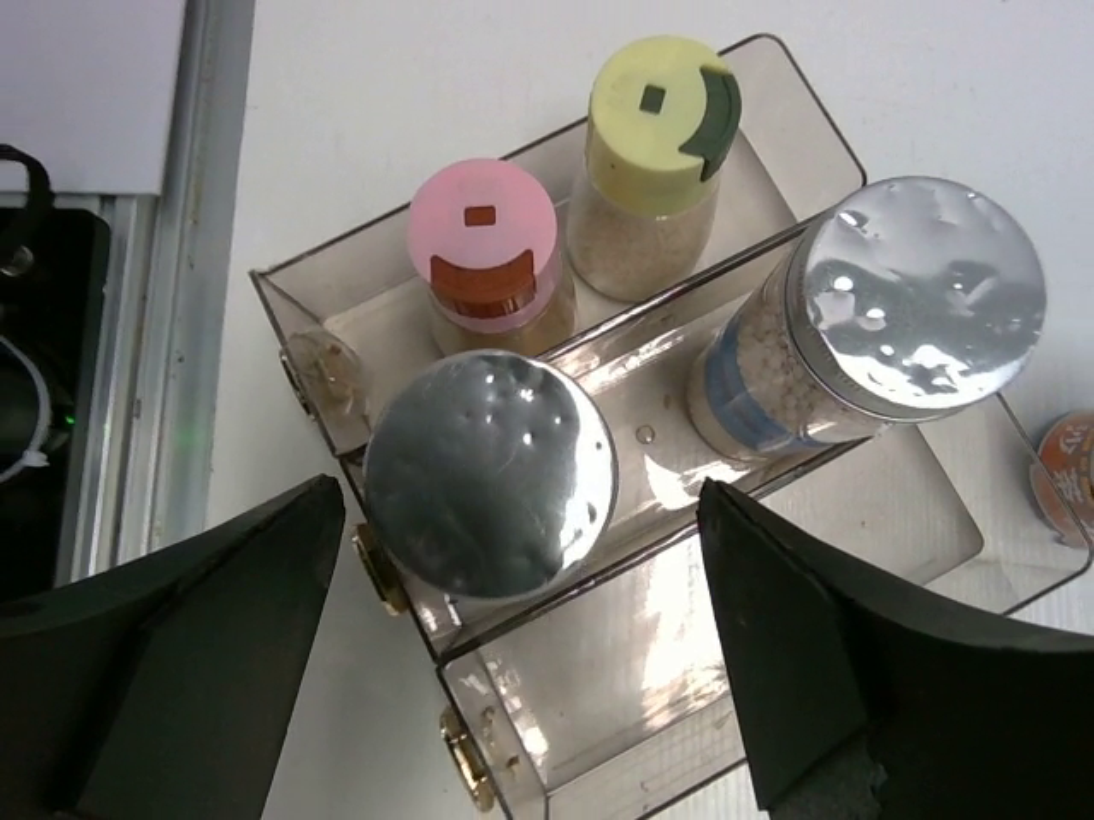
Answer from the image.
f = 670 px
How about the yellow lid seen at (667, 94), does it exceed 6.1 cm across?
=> no
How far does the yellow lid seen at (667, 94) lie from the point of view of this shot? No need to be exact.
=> 21 cm
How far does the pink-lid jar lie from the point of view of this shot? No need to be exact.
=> 20 cm
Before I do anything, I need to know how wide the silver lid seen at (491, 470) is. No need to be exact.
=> 6 cm
